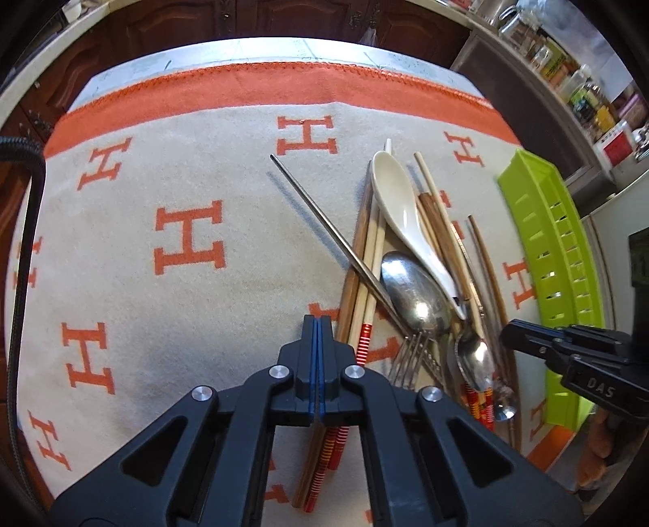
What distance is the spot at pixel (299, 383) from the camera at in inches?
It's about 3.0 inches away.
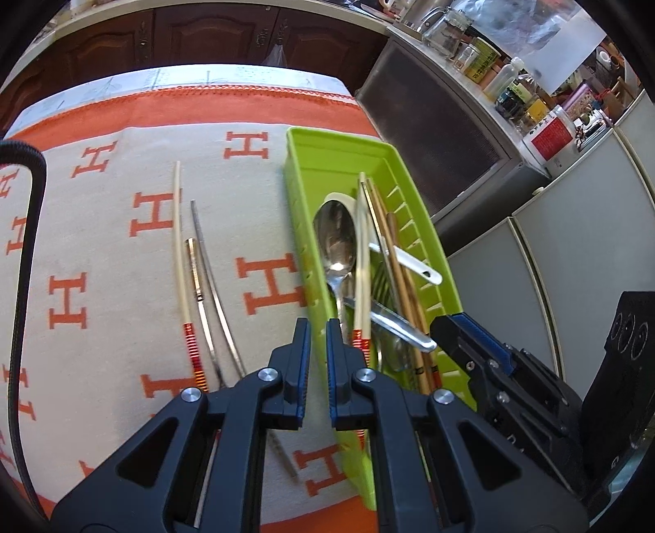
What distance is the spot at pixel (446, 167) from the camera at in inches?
It's about 21.6 inches away.
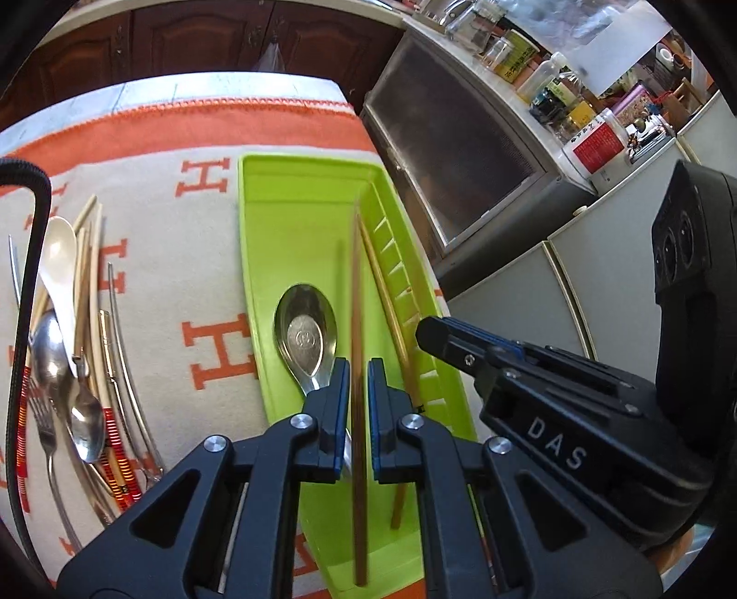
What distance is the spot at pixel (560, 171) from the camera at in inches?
It's about 13.7 inches away.
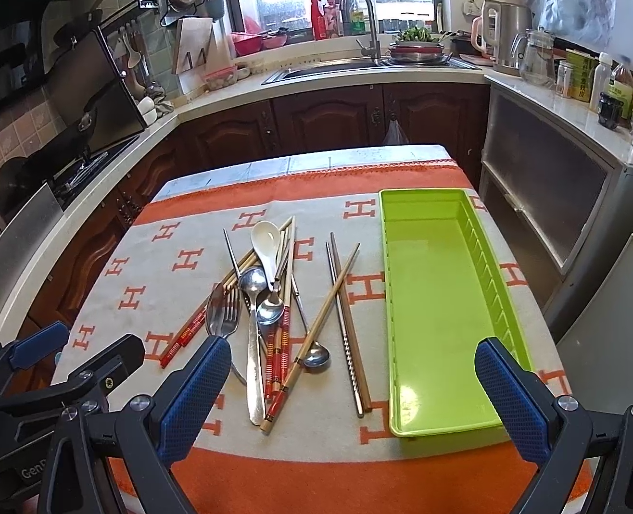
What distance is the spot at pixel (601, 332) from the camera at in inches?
It's about 15.2 inches away.
